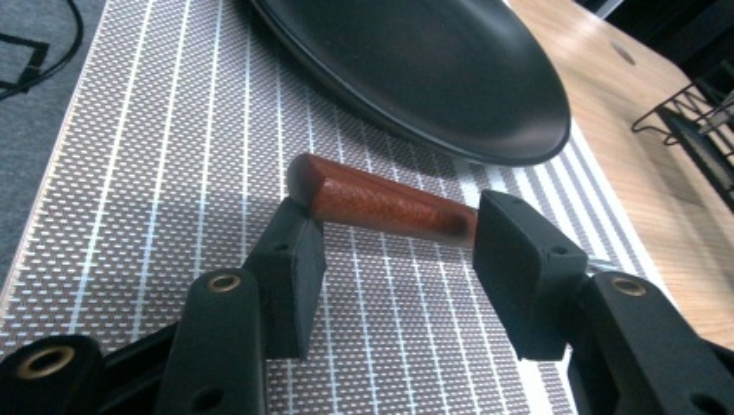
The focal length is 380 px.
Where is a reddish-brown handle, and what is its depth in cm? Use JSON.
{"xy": [347, 196], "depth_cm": 8.8}
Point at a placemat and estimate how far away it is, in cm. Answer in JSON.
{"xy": [199, 108], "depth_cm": 13.3}
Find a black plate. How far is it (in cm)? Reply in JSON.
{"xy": [438, 66], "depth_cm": 21.6}
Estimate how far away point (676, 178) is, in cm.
34.5
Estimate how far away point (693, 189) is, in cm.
35.2
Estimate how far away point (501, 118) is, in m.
0.211
